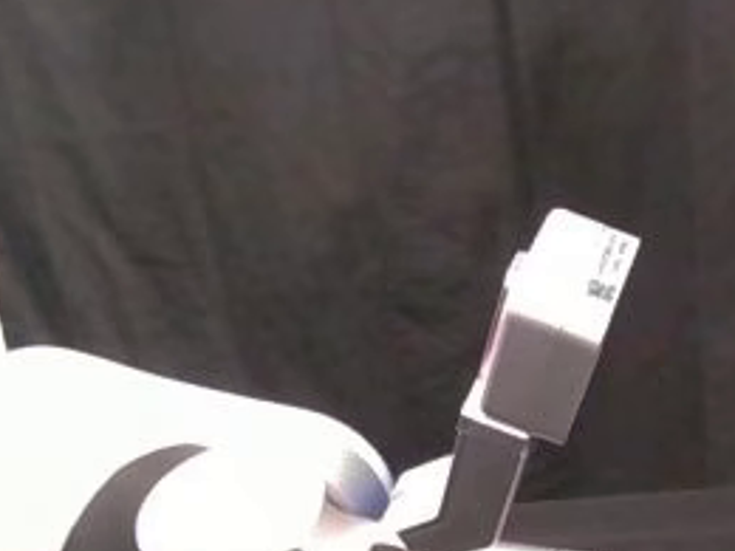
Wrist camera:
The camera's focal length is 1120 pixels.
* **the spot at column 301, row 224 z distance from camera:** 128 centimeters
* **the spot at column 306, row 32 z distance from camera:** 121 centimeters
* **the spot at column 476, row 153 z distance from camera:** 119 centimeters
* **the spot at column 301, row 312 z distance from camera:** 131 centimeters
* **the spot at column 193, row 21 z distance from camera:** 125 centimeters
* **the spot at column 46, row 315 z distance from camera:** 141 centimeters
